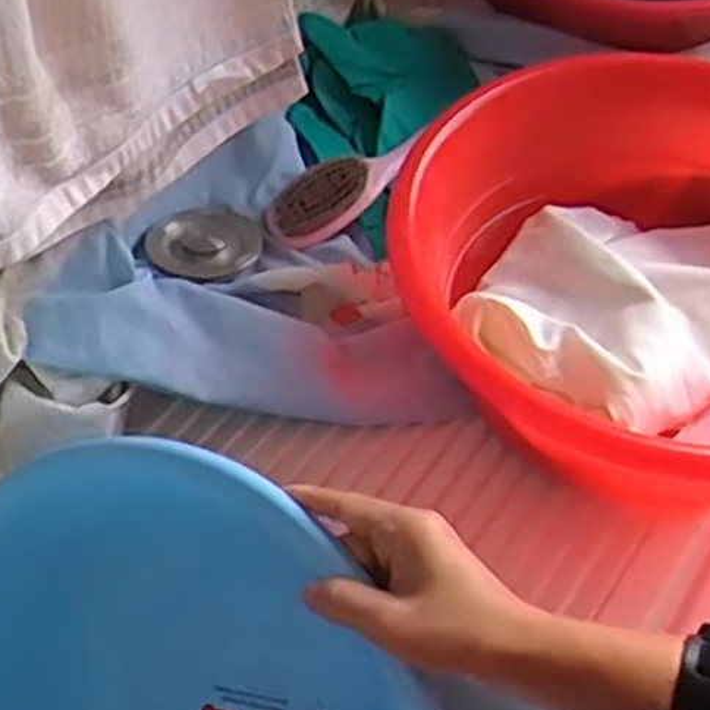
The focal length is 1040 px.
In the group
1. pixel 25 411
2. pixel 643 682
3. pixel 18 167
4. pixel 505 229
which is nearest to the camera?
pixel 643 682

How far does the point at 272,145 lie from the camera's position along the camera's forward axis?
80.1 cm

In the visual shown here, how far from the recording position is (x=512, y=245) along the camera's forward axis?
724mm

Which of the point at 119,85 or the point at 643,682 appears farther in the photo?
the point at 119,85

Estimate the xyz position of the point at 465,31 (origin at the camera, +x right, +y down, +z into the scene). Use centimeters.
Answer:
(9.5, -27.7, 90.2)

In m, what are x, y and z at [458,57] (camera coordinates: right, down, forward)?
(0.088, -0.250, 0.888)

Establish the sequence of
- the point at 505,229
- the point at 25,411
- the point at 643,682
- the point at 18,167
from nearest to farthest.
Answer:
the point at 643,682
the point at 18,167
the point at 25,411
the point at 505,229

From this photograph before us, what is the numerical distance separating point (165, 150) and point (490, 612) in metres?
0.376

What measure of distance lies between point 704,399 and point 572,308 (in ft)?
0.337

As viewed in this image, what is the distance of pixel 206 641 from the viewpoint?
0.642 m

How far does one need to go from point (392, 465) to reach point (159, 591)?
6.70 inches

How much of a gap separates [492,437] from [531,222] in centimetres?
15.9

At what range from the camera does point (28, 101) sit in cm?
50.6

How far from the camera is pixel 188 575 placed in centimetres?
62.8

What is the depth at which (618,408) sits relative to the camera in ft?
1.985

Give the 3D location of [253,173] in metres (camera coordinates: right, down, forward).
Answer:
(-0.077, -0.136, 0.792)

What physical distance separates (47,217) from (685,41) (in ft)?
1.919

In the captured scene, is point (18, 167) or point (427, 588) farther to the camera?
point (18, 167)

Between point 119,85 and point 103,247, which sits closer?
point 119,85

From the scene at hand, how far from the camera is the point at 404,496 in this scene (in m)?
0.686

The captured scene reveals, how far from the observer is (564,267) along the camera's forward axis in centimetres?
70.0

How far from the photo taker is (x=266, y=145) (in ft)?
2.625

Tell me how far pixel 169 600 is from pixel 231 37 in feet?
1.147
